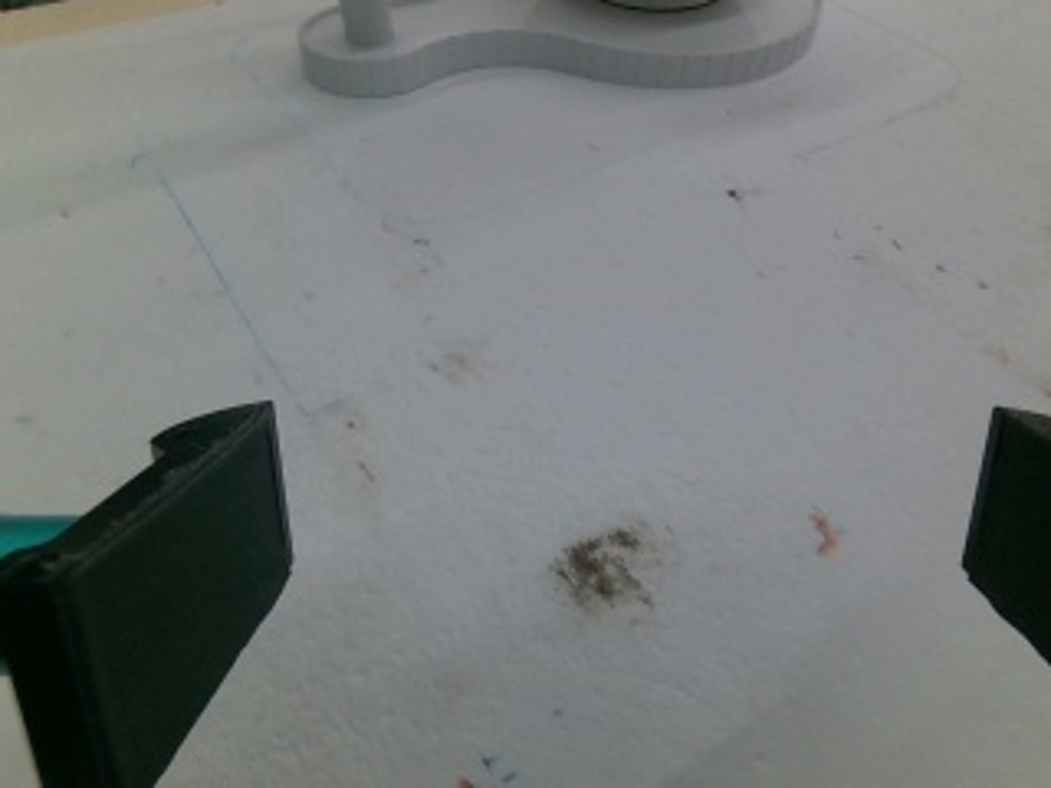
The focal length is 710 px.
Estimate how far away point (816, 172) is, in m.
0.274
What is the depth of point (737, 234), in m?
0.244
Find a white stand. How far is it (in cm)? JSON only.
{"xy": [730, 41], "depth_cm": 31.8}
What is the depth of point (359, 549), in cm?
15.9
